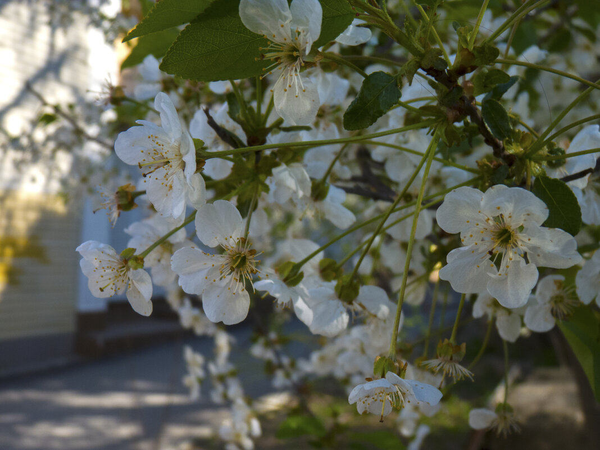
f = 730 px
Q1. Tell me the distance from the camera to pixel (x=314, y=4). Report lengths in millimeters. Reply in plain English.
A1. In camera coordinates, pixel (x=314, y=4) has a depth of 145 millimeters.

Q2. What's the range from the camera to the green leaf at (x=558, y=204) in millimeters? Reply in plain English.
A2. The green leaf at (x=558, y=204) has a depth from the camera of 161 millimeters.

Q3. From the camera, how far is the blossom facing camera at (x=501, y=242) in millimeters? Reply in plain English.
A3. From the viewpoint of this photo, the blossom facing camera at (x=501, y=242) is 166 millimeters away.

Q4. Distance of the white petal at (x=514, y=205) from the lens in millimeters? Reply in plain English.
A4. The scene depth at the white petal at (x=514, y=205) is 156 millimeters.

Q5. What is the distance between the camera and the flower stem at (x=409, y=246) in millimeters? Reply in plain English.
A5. In this image, the depth of the flower stem at (x=409, y=246) is roughly 160 millimeters.

